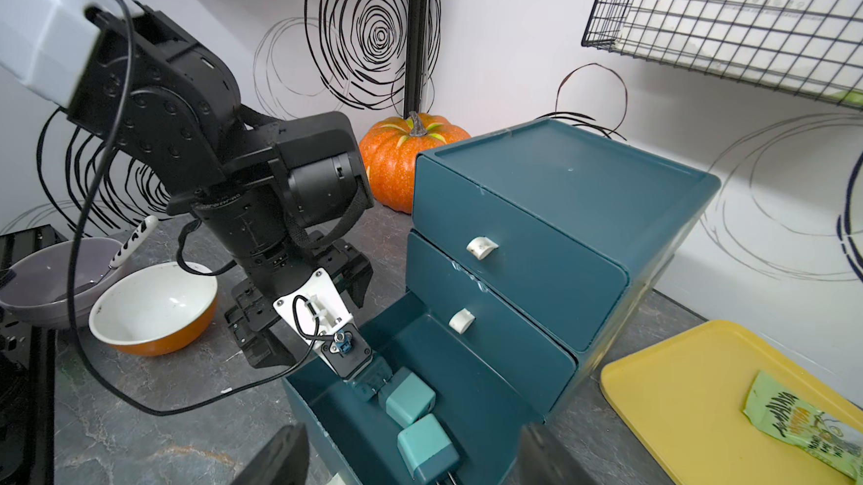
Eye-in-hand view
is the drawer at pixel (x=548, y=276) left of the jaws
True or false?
false
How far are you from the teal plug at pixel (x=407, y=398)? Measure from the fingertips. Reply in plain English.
246 mm, roughly.
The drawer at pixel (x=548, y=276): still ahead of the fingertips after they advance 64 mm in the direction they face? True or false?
true
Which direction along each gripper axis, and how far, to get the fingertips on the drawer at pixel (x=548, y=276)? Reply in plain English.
Shift 91 mm right, 27 mm down and 133 mm forward.
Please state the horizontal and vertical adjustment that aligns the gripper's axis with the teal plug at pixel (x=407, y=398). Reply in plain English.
It's 6 mm left and 179 mm down.
